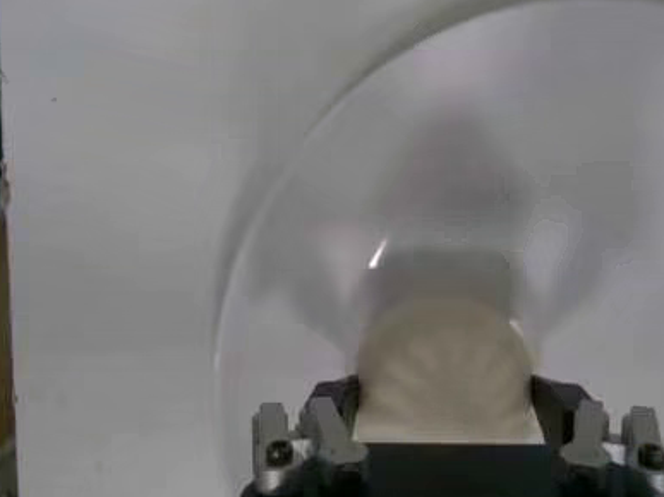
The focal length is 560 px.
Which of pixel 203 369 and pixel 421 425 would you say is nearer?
pixel 421 425

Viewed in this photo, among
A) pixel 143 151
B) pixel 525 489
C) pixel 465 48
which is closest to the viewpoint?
pixel 525 489

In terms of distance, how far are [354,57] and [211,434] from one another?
0.181 m

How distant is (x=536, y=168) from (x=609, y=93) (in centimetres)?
4.5

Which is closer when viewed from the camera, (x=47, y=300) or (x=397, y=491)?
(x=397, y=491)

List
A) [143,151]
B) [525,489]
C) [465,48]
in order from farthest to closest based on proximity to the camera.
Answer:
1. [143,151]
2. [465,48]
3. [525,489]

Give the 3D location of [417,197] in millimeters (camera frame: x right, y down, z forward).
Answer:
(38, -22, 243)

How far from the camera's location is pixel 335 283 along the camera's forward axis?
24.7 cm

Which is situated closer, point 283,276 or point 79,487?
point 283,276

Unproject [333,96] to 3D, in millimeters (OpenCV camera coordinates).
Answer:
(2, -67, 251)

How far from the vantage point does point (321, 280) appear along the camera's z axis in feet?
0.807

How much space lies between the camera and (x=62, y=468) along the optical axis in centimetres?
27.4

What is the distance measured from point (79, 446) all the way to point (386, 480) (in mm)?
179

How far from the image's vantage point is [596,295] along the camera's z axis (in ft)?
0.791

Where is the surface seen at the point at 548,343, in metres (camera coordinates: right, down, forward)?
(0.099, 0.044, 0.245)

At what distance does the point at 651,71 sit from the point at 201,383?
9.50 inches

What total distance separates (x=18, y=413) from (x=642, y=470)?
0.261 metres

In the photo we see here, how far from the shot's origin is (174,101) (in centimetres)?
25.9

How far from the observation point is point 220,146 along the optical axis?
0.258m

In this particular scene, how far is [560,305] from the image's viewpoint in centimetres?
24.3

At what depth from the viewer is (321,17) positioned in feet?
0.819

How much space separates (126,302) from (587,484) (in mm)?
206

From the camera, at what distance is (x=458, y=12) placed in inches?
9.56
